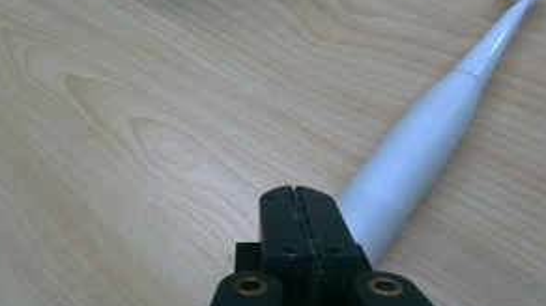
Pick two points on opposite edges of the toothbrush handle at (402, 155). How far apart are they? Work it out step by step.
Physical span ≈ 2.3 cm
Edges: (383, 142), (434, 177)
Span in the image = √((434 - 383)² + (177 - 142)²) = 62 px
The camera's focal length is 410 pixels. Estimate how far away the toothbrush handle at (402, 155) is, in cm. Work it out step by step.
Depth = focal length × physical span / span in the image = 410 × 2.3 / 62 = 15.2 cm
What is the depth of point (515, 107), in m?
0.175
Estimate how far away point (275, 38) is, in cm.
21.6
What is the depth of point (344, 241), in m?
0.082
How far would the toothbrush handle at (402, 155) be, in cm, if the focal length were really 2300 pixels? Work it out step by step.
Depth = focal length × physical span / span in the image = 2300 × 2.3 / 62 = 85.3 cm
